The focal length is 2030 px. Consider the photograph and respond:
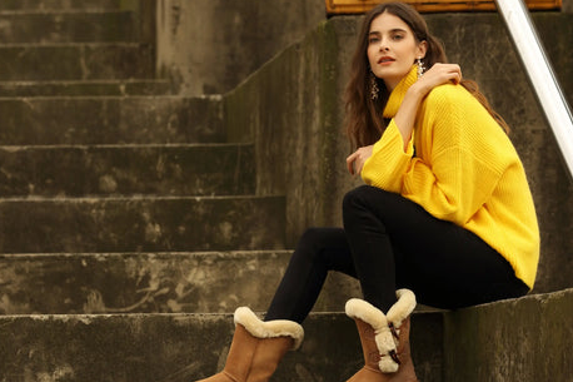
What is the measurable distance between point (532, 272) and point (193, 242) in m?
2.06

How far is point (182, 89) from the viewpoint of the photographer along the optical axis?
9.05 metres

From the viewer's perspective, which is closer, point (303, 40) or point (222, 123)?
point (303, 40)

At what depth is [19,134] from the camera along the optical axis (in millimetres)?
7653

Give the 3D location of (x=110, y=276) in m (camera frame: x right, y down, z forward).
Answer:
(-0.50, 0.24, 5.81)

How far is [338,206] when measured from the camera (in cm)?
583

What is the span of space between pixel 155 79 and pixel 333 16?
331 centimetres

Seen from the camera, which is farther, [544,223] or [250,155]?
[250,155]

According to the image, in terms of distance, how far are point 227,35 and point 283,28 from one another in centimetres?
29

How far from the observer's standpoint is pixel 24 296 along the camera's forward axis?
5.83m

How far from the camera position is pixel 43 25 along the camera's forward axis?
32.1 ft

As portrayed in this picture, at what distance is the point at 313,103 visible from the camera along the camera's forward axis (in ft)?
19.8

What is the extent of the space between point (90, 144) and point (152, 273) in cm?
189

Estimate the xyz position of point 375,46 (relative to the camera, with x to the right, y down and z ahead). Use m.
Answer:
(0.22, -0.35, 4.94)

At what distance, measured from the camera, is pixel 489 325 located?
4259 mm

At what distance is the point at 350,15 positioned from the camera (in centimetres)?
589

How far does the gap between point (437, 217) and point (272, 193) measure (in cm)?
233

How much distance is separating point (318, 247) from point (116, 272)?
1282mm

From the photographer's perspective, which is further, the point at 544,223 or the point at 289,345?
the point at 544,223

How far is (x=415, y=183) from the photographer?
4.54 meters

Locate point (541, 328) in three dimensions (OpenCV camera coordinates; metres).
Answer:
(0.47, 0.25, 3.76)

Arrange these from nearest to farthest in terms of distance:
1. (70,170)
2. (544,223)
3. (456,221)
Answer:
(456,221) < (544,223) < (70,170)

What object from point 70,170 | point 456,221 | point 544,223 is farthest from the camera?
point 70,170
